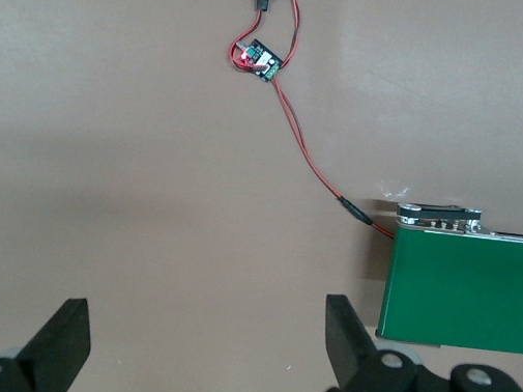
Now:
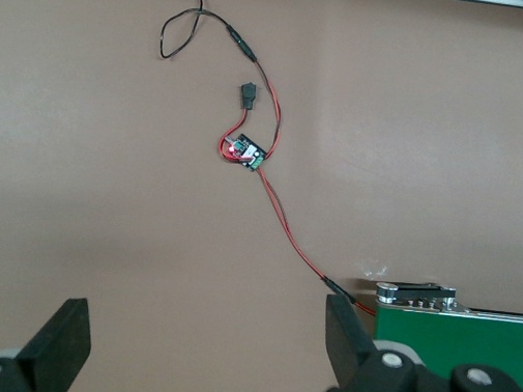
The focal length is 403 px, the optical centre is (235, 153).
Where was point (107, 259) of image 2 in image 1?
[109, 176]
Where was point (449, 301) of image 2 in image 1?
[474, 223]
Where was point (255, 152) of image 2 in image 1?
[270, 60]
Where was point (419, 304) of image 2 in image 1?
[442, 225]
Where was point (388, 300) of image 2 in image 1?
[410, 220]
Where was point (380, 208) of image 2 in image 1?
[405, 125]
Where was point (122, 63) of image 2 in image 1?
out of view
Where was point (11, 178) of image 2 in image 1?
[2, 88]
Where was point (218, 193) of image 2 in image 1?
[228, 105]
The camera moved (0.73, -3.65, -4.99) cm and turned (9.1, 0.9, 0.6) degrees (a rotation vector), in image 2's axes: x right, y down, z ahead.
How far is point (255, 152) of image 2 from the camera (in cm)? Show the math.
Match in image 1: (270, 60)
Lens distortion: small
Corrected for the turn = (270, 60) rotated by (-9.1, -0.9, -0.6) degrees = (262, 125)
Shift in y = 125 − 152 = -27 px
Pixels from centre = 125 − 153 = -28 px
Depth = (focal length × move down − pixels from centre × move ahead) / shift = (403 × (-3.65) − (-28) × (-4.99)) / (-27) = (-1470.95 − 139.72) / (-27) = -1610.67 / (-27) = 59.7 cm
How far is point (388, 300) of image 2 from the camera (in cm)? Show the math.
Match in image 1: (410, 220)
Lens distortion: small
Corrected for the turn = (410, 220) rotated by (-9.1, -0.9, -0.6) degrees = (410, 286)
Shift in x = 410 − 388 = 22 px
Pixels from centre = 410 − 235 = 175 px
Depth = (focal length × move right − pixels from centre × move ahead) / shift = (403 × 0.73 − 175 × (-4.99)) / 22 = (294.19 − (-873.25)) / 22 = 1167.44 / 22 = 53.1 cm
